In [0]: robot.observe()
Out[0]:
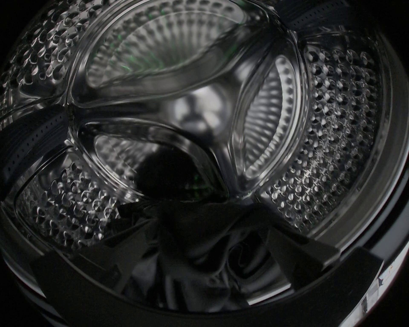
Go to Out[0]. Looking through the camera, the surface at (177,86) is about 13 centimetres away.
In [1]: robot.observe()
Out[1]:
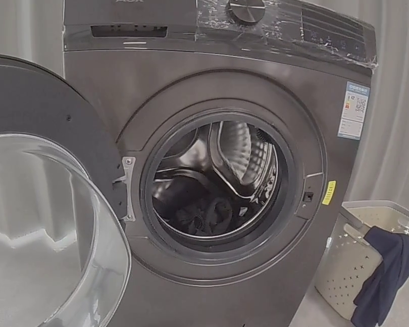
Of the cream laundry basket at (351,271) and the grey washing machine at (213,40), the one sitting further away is the cream laundry basket.
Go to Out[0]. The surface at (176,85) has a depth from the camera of 12 centimetres.
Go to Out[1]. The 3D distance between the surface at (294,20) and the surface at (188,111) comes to 25 centimetres.
